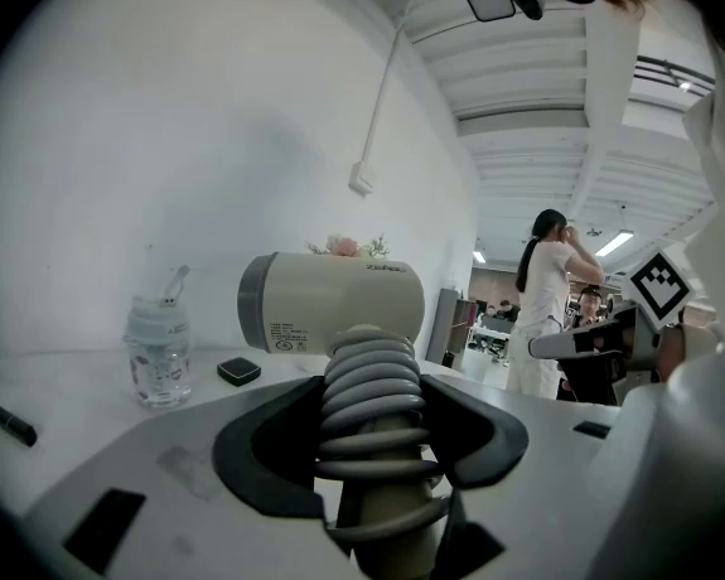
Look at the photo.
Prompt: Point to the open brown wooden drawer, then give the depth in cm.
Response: Not in view

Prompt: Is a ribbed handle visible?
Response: Yes

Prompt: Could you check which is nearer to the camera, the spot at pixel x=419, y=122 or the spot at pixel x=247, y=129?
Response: spot at pixel x=247, y=129

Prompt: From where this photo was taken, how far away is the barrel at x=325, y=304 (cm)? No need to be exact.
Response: 12

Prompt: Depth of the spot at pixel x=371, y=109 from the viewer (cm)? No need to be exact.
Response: 57

